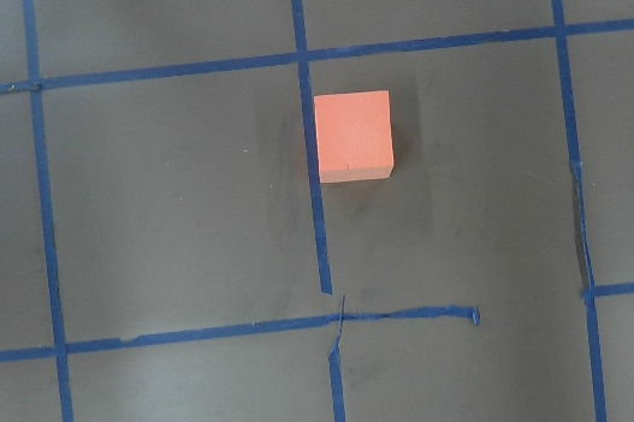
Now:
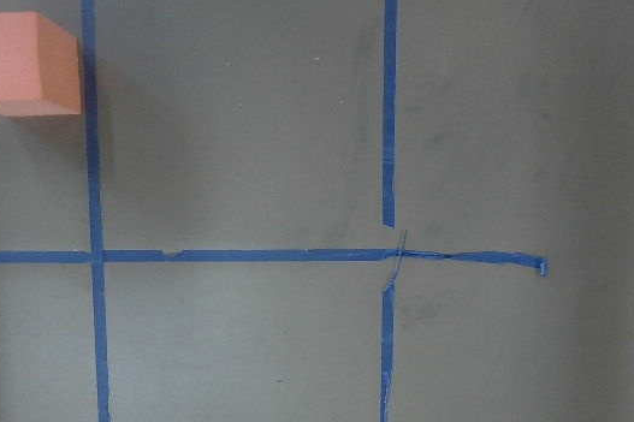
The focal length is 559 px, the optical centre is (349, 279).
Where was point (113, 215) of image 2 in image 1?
[73, 310]
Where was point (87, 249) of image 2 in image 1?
[50, 344]
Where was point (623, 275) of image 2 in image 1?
[552, 316]
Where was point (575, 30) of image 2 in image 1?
[474, 101]
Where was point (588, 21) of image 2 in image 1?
[485, 92]
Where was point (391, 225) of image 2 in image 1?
[330, 292]
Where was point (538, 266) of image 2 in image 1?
[470, 315]
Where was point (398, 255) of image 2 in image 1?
[339, 319]
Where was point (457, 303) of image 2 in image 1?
[400, 358]
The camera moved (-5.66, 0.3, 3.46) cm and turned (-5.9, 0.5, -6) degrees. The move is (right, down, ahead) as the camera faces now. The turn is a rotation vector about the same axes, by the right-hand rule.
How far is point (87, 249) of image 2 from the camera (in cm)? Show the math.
In image 1: (50, 344)
Lens distortion: small
With the camera's turn undone = (50, 344) rotated by (5.9, -0.5, 6) degrees = (43, 255)
Shift in x = 43 - 87 = -44 px
Pixels from centre = 43 - 349 = -306 px
Depth = (focal length × move right - pixels from centre × move ahead) / shift = (559 × (-5.66) - (-306) × 3.46) / (-44) = (-3163.94 - (-1058.76)) / (-44) = -2105.18 / (-44) = 47.8 cm
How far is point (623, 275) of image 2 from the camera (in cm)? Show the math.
In image 1: (552, 316)
Lens distortion: small
With the camera's turn undone = (552, 316) rotated by (5.9, -0.5, 6) degrees = (544, 279)
Shift in x = 544 - 623 = -79 px
Pixels from centre = 544 - 349 = 195 px
Depth = (focal length × move right - pixels from centre × move ahead) / shift = (559 × (-5.66) - 195 × 3.46) / (-79) = (-3163.94 - 674.7) / (-79) = -3838.64 / (-79) = 48.6 cm
